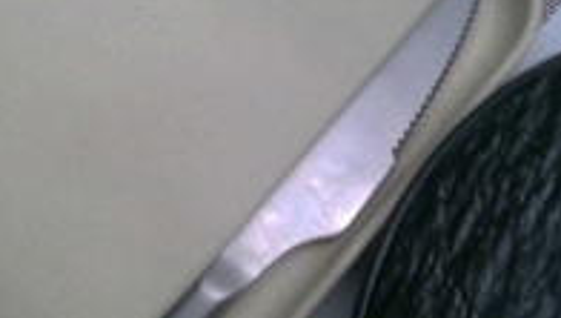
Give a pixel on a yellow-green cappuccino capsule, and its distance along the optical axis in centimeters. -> I can't find the yellow-green cappuccino capsule in this picture.
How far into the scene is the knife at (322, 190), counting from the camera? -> ~17.0 centimeters
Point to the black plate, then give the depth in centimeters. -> (493, 253), 15.1 centimeters
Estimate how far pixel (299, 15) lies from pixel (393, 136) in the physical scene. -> ~4.7 centimeters
